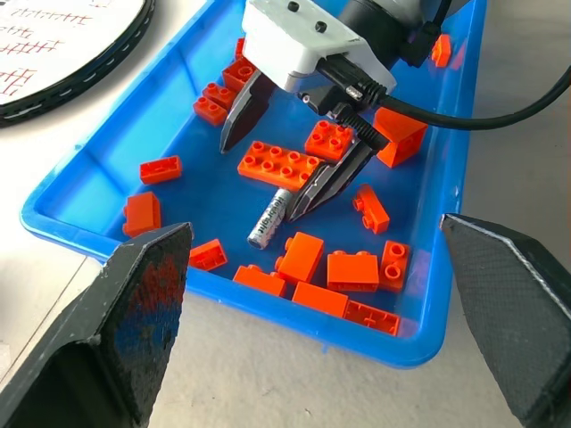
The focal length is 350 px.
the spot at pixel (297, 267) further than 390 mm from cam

no

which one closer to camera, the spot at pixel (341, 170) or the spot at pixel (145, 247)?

spot at pixel (145, 247)

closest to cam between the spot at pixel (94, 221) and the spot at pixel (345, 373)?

spot at pixel (345, 373)

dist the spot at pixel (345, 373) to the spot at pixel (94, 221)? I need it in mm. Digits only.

186

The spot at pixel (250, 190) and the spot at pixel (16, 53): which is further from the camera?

spot at pixel (16, 53)

